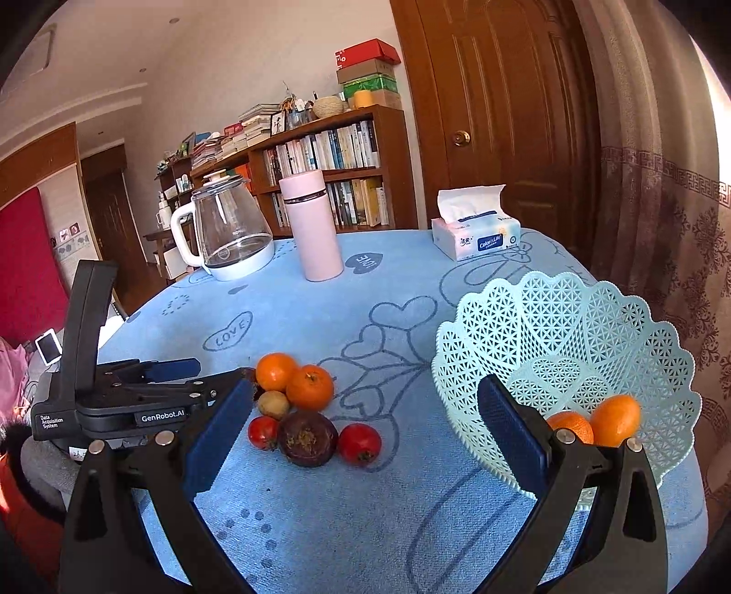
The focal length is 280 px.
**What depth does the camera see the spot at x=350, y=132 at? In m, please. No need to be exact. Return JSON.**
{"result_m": 1.07}

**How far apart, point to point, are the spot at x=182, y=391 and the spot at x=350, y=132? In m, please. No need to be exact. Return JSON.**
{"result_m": 1.21}

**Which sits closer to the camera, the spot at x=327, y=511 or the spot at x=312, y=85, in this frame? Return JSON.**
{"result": "spot at x=327, y=511"}

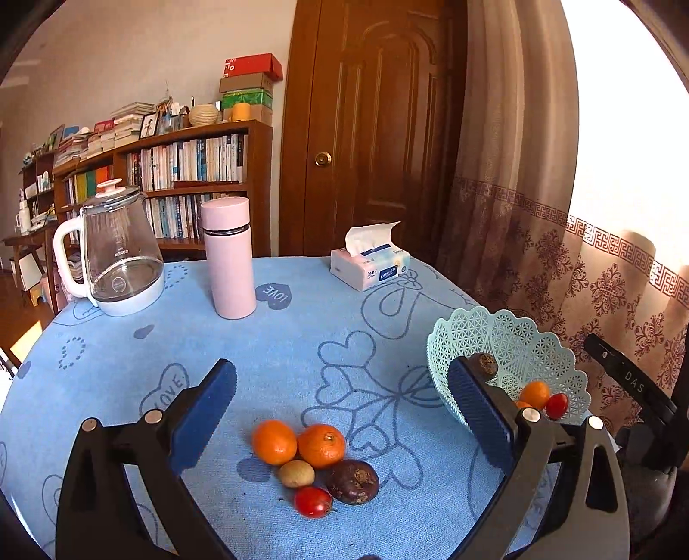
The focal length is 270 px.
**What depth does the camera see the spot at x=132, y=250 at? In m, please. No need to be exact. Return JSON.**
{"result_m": 0.32}

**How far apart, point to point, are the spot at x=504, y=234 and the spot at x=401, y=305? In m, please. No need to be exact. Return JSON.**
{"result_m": 0.62}

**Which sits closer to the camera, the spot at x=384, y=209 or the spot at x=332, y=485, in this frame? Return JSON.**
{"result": "spot at x=332, y=485"}

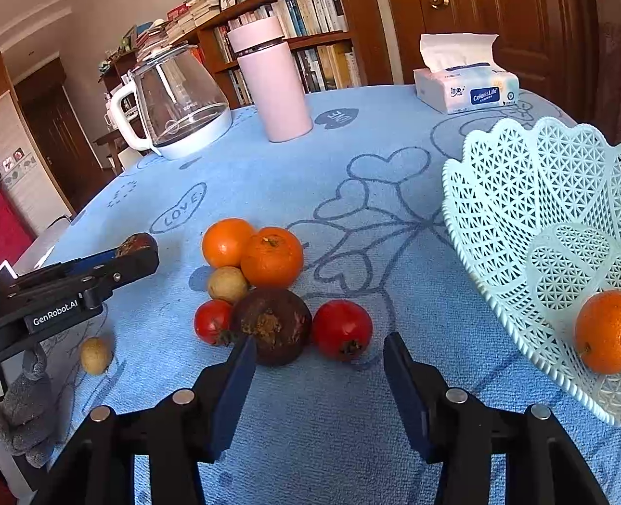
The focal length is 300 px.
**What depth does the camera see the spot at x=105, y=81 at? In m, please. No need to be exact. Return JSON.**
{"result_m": 2.03}

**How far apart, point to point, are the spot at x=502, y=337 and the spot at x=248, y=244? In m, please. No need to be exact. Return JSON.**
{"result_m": 0.15}

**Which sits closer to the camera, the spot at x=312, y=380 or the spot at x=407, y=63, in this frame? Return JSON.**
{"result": "spot at x=312, y=380"}

